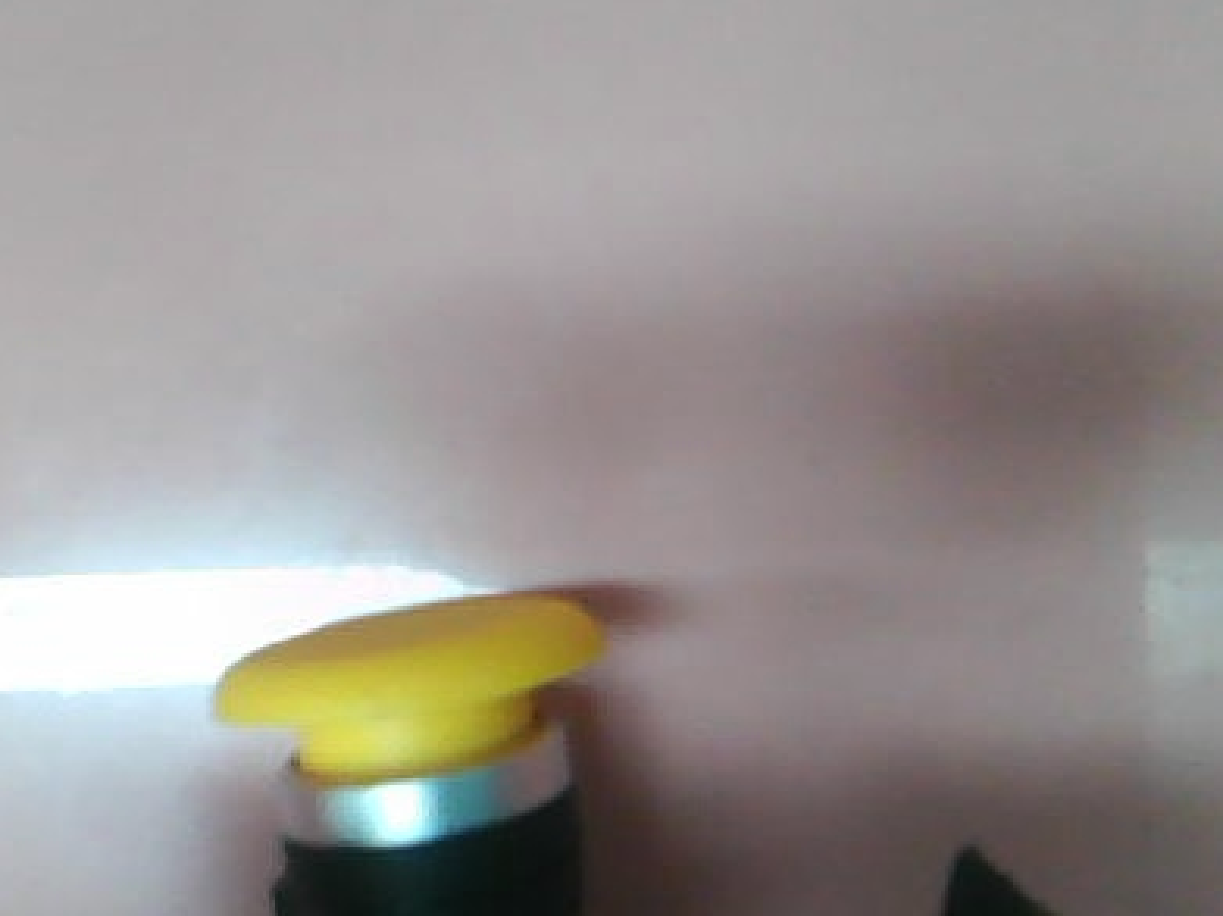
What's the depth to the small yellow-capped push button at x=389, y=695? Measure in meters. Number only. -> 0.139
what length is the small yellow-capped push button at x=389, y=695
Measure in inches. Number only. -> 1.3
